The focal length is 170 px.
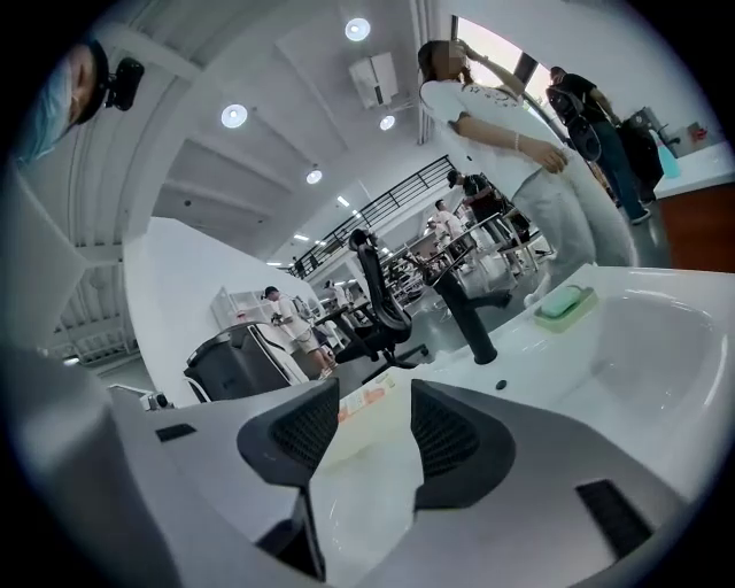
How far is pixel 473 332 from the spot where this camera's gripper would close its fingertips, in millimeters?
258

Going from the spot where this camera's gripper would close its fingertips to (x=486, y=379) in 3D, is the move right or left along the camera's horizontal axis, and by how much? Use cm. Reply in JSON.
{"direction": "right", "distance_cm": 20.2}

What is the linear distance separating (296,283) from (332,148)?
4.810m

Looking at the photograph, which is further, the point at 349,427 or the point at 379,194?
the point at 379,194

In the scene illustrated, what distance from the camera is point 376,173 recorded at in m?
5.730

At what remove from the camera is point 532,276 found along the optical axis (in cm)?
138.7

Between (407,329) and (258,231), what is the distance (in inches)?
308.64

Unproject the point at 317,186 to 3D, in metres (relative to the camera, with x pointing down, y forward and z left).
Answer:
(-4.175, 5.846, 2.066)

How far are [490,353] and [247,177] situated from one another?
6856mm

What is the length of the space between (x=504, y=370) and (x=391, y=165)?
7.242 meters

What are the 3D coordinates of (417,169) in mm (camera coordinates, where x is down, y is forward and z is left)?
(-4564, 5355, -1651)

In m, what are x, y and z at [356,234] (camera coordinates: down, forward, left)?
(-0.422, 1.160, 0.104)

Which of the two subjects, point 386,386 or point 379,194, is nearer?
point 386,386

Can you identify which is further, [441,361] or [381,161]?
[381,161]

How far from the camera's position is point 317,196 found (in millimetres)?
6018

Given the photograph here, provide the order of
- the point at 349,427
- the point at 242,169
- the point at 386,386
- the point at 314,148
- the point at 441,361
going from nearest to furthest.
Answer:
the point at 349,427
the point at 386,386
the point at 441,361
the point at 242,169
the point at 314,148

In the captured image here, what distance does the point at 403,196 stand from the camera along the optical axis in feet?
18.564

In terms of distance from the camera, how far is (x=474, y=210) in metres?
1.937

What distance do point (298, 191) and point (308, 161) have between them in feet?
4.303

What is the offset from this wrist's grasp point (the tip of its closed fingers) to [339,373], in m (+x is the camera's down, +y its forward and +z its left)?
(1.067, 2.241, 0.456)

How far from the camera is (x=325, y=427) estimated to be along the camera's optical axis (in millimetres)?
82

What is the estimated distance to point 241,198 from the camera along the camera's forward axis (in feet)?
15.255

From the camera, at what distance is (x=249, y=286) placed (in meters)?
2.849

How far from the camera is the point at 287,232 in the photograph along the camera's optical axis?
6.477 meters

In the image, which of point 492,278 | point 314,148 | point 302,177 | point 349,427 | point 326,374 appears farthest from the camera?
point 302,177

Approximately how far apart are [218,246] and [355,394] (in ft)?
12.489

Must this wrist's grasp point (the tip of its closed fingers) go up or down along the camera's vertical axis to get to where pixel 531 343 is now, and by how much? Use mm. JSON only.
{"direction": "down", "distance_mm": 32}
